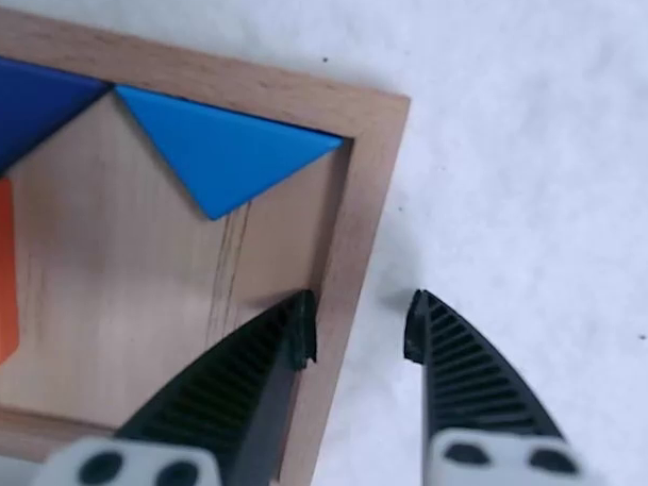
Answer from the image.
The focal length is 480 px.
Which is farther from the spot the photo was taken from, the surface at (584, 14) or the surface at (383, 257)?
the surface at (383, 257)
Which is farther from the spot the photo was taken from, the surface at (532, 57) or the surface at (57, 307)?
the surface at (57, 307)
Guess how far the surface at (322, 246) is from the lens.
115 mm
Measure the straight-line distance from the surface at (584, 14) to the surface at (563, 257).
54 mm
How far off is the surface at (593, 439) from whoever took this picture?
135 mm
